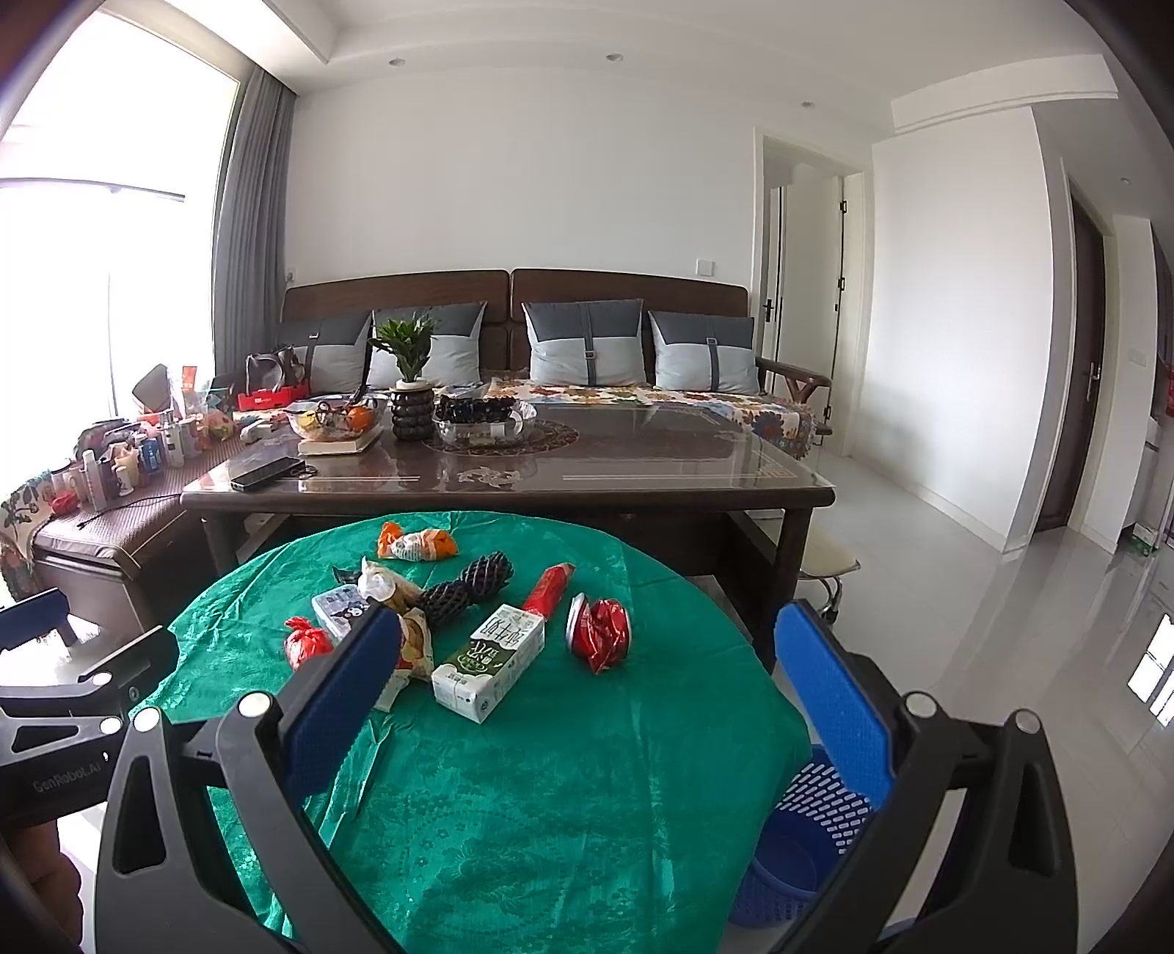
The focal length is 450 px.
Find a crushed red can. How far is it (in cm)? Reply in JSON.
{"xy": [600, 633], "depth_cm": 39.1}
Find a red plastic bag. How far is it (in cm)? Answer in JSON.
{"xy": [305, 643], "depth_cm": 34.8}
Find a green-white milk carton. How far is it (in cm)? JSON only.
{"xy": [489, 661], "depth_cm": 35.7}
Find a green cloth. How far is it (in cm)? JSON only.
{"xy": [551, 793], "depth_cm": 27.2}
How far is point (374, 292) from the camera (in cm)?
202.6
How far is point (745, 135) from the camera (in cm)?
193.9
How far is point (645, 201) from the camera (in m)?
2.07
